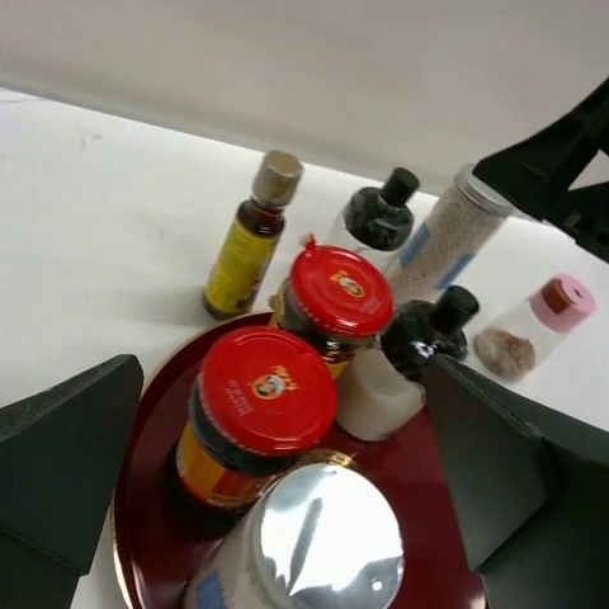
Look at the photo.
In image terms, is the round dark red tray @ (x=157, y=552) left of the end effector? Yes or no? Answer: yes
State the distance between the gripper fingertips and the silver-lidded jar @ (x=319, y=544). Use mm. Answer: 73 mm
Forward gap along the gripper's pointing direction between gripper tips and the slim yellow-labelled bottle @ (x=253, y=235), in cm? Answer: 18.1 cm
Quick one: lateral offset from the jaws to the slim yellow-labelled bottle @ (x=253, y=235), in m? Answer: left by 0.026 m
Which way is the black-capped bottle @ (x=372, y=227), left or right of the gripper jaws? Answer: right
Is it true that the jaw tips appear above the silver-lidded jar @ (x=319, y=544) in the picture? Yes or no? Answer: yes
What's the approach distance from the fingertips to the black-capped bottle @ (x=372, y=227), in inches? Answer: 8.8 in
